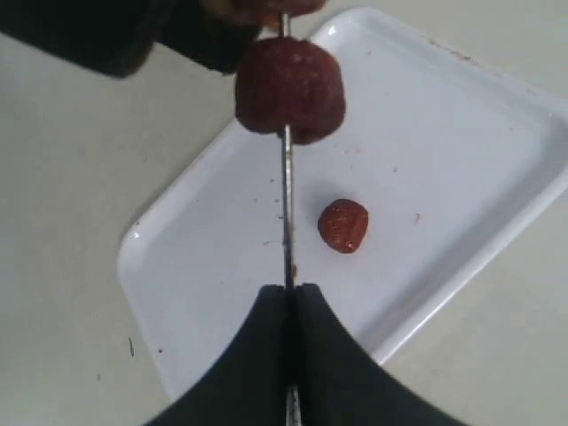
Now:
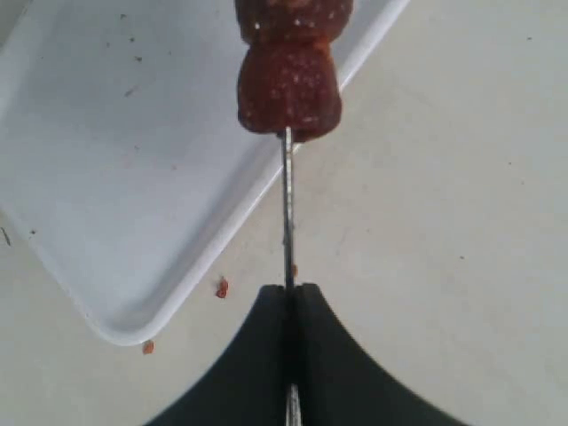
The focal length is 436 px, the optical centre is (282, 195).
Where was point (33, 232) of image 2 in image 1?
[160, 351]
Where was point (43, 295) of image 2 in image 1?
[154, 411]
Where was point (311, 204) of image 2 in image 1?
[427, 383]
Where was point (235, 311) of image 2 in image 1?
out of view
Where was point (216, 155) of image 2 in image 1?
[338, 315]
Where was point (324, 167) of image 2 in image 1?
[442, 349]
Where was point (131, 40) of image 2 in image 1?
[276, 200]
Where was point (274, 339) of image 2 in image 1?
on the gripper
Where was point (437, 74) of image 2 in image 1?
[559, 285]
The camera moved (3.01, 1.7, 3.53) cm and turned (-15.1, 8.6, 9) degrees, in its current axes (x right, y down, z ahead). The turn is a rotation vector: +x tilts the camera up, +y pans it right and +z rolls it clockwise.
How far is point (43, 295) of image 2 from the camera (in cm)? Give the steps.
In image 1: (154, 411)
Lens distortion: small
With the camera's turn undone = (154, 411) rotated by (15.1, -8.6, -9) degrees = (121, 310)
Shift in x = 121 - 43 = 78 px
Pixels from centre = 121 - 282 = -161 px
Depth = (focal length * move right - pixels from centre * move ahead) / shift = (436 * 3.01 - (-161) * 3.53) / 78 = (1312.36 - (-568.33)) / 78 = 1880.69 / 78 = 24.1 cm
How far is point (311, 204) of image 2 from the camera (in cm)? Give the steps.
In image 1: (427, 383)
Lens distortion: small
With the camera's turn undone = (427, 383) rotated by (15.1, -8.6, -9) degrees = (366, 237)
Shift in x = 366 - 311 = 55 px
Pixels from centre = 366 - 282 = 84 px
Depth = (focal length * move right - pixels from centre * move ahead) / shift = (436 * 3.01 - 84 * 3.53) / 55 = (1312.36 - 296.52) / 55 = 1015.84 / 55 = 18.5 cm
